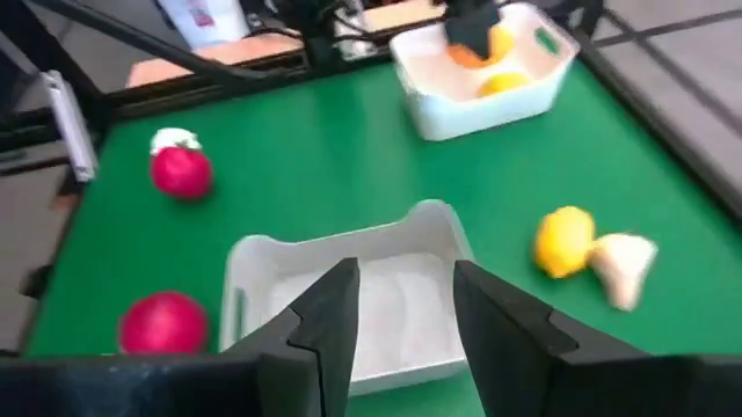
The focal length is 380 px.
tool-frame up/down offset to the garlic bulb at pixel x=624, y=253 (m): 0.091 down
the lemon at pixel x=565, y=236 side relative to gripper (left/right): right
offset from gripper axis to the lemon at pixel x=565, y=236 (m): 0.162 to the right, then 0.084 down
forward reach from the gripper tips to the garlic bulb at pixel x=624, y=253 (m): 0.193
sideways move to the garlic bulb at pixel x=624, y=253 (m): 0.206 to the right
